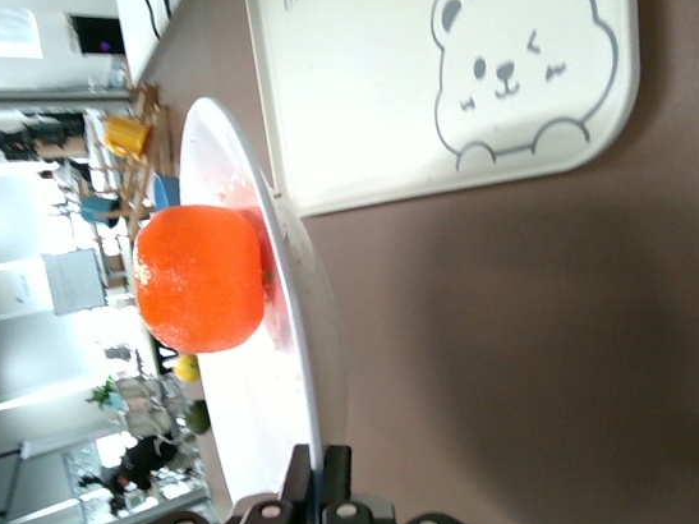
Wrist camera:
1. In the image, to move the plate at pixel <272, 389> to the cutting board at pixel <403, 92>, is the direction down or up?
up
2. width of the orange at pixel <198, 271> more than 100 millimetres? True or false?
false
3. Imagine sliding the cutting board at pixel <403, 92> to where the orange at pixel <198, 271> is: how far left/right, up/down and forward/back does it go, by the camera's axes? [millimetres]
left 94 millimetres; down 117 millimetres; back 104 millimetres
